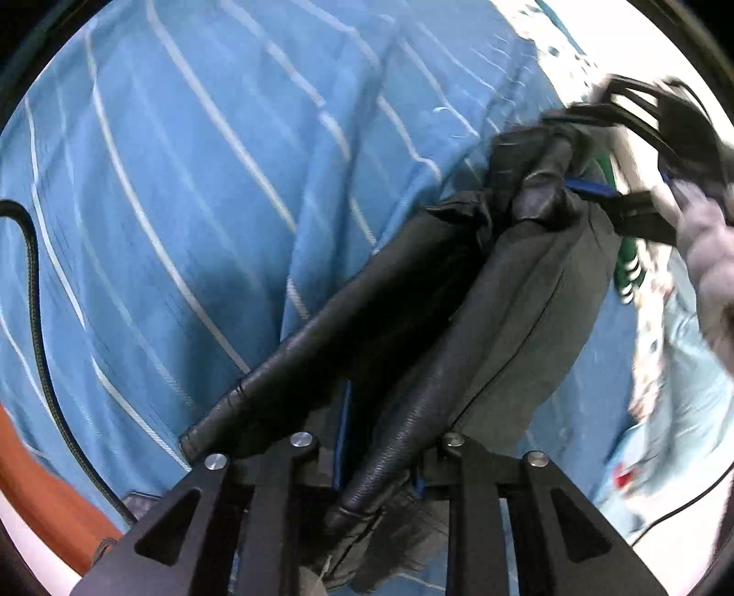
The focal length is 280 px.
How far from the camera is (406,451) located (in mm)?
78

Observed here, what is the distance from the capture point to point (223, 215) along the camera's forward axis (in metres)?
0.105

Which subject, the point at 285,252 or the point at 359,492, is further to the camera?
the point at 285,252

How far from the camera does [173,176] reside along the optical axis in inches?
3.67

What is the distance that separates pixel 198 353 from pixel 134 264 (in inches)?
2.00

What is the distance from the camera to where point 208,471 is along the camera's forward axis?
0.062 meters

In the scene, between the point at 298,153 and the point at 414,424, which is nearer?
the point at 414,424

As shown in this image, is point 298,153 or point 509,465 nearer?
point 509,465

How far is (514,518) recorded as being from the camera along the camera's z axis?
0.192 feet

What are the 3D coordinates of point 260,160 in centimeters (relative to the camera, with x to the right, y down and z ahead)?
(-4.9, -6.9, 10.8)

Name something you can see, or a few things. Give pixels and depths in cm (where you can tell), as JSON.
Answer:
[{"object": "dark grey garment", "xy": [505, 284]}, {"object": "black braided cable", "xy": [36, 331]}, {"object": "blue sheet", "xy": [183, 183], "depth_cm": 9.6}]

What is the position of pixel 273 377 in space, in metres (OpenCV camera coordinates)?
(-0.034, 0.023, 0.093)

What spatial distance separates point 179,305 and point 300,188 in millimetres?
75

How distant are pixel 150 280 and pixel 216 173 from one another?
0.056 m

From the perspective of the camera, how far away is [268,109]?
106 mm

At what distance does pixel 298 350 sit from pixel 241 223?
61 mm

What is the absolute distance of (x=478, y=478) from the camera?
6.2 centimetres

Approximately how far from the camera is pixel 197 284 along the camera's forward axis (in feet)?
0.341
